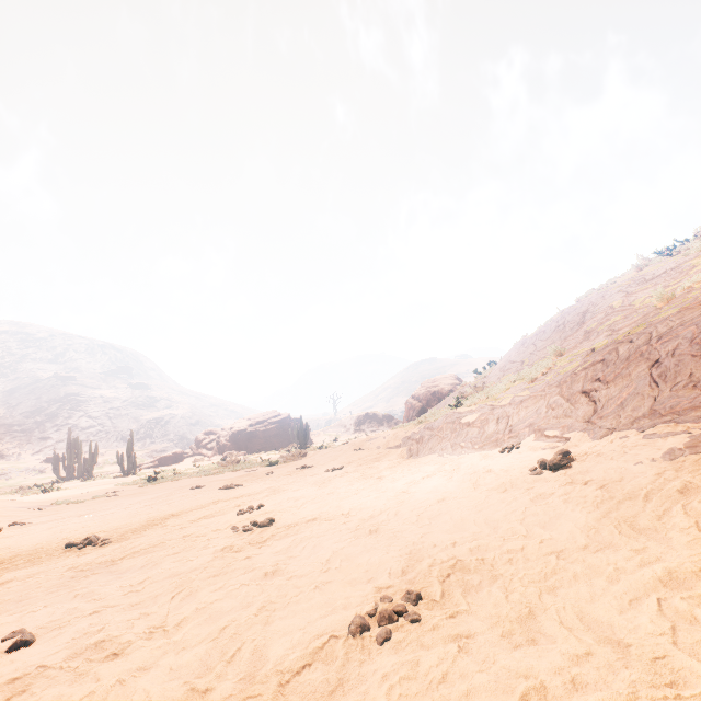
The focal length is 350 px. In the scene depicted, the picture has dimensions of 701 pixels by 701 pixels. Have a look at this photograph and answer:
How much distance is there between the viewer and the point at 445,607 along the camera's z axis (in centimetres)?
240

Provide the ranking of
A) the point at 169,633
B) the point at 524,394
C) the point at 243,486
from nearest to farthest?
the point at 169,633 < the point at 524,394 < the point at 243,486

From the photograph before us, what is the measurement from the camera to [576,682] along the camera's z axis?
1.61 meters

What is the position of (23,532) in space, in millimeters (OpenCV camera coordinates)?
(-7182, 4006, 7699)

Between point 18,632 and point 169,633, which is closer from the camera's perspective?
point 169,633

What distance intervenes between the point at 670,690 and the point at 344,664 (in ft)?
4.89

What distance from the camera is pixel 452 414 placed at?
10406 millimetres

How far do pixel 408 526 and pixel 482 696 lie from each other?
2692 millimetres

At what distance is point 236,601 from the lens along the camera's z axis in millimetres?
2928

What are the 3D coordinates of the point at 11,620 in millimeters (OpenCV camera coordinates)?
(-3070, 2445, 3174)

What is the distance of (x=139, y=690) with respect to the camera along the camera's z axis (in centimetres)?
195

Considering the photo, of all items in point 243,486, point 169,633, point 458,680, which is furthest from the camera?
point 243,486

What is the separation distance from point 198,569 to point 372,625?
2.50 m

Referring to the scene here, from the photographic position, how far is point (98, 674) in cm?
216

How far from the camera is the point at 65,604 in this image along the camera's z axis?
11.2ft

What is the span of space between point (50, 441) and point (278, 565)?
79.0 m

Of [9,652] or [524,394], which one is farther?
[524,394]

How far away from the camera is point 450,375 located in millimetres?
31625

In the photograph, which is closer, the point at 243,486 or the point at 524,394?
the point at 524,394

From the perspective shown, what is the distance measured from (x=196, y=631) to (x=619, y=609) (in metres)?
2.79

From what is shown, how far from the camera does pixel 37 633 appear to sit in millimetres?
2840

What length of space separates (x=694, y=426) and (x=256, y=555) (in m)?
5.45

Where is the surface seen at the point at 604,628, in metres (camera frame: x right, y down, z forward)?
(1.42, 1.56, 1.96)
